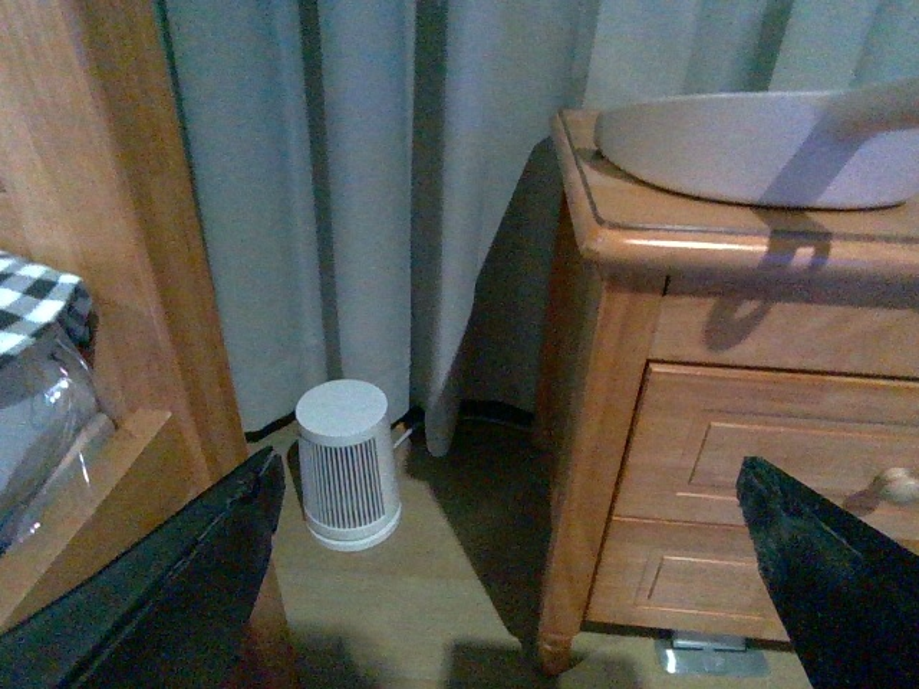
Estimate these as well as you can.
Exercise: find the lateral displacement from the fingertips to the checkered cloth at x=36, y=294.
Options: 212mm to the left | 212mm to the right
212mm to the left

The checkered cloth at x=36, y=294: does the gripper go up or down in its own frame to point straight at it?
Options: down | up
down

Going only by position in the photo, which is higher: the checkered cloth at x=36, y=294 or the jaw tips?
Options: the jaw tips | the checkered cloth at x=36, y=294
the checkered cloth at x=36, y=294

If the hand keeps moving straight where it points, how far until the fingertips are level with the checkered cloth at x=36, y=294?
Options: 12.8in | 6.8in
6.8in

